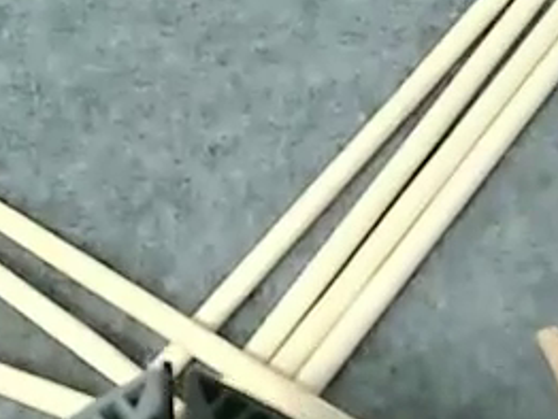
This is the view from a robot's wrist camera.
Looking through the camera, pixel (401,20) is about 20 cm away.
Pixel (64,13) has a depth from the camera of 21 cm.
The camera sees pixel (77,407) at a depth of 17 cm.
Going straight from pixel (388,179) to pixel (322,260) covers 2 cm.
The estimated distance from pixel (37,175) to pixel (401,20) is 8 cm.
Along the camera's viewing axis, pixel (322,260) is 18 cm out.
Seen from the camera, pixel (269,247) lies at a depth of 18 cm.
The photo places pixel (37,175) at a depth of 19 cm.
